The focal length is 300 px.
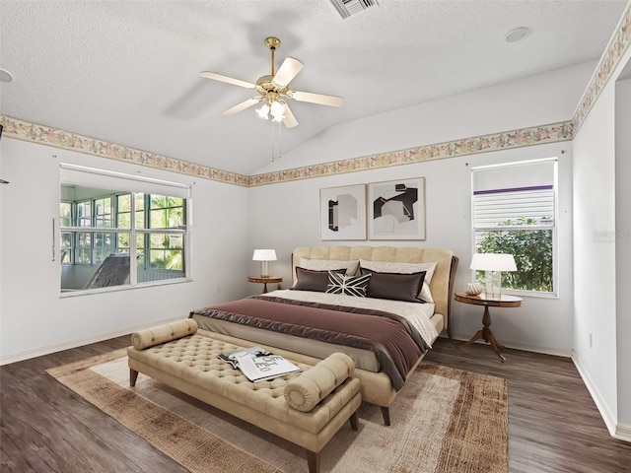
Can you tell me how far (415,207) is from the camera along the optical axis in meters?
4.19

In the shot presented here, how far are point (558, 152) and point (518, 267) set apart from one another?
1.37m

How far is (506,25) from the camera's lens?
2.58 metres

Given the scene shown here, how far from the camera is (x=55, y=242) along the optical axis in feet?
11.5

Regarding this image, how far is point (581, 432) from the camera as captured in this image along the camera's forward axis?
2.01 metres

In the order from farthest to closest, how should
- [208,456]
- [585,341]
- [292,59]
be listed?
[585,341] → [292,59] → [208,456]

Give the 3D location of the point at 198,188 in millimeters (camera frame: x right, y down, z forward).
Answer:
(-1979, -810, 5102)

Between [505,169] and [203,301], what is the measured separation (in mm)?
4919

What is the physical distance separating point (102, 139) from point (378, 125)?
376cm

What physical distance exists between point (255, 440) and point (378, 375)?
0.90 m

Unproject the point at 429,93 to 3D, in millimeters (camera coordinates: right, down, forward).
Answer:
(1454, -1832, 3846)

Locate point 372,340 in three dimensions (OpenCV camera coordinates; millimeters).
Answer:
(414, 759, 2197)

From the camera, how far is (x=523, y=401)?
2387 millimetres

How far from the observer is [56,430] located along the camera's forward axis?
2061 mm

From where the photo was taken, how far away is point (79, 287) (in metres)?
3.84

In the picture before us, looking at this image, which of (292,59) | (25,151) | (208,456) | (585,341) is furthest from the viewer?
(25,151)

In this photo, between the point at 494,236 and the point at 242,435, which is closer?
the point at 242,435

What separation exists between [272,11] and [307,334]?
2.61 metres

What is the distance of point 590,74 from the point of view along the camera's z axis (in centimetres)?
316

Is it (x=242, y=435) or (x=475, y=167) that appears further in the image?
(x=475, y=167)

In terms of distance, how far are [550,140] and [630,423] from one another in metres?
2.78

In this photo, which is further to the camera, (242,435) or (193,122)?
(193,122)

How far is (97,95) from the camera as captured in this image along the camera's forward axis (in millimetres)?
3160
